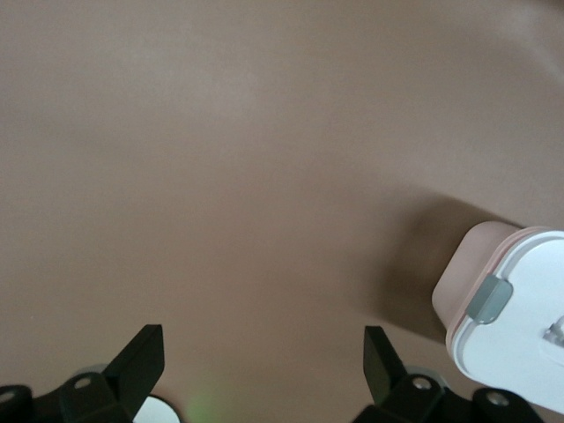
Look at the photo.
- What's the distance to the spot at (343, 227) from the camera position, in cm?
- Estimated at 60.5 centimeters.
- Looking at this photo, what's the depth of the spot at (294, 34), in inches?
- Estimated at 21.1 inches.
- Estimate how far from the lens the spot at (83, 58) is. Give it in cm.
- Around 55.2 centimeters.
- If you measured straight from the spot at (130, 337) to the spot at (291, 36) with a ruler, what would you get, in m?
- Somewhere around 0.624 meters.
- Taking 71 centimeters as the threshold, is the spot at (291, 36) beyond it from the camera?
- no
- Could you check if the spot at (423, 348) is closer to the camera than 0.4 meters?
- no
